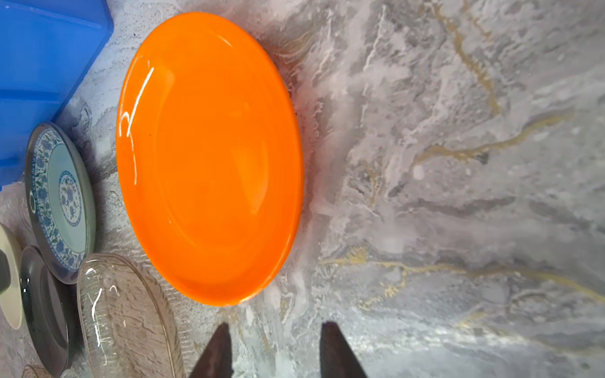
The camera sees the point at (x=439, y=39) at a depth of 11.1 centimeters.
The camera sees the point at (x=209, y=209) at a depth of 18.4 centimeters.
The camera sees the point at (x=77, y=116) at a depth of 26.0 centimeters.
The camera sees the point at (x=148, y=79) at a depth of 17.7 centimeters.
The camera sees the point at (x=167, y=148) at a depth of 19.3 centimeters.
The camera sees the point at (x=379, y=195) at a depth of 13.1 centimeters.
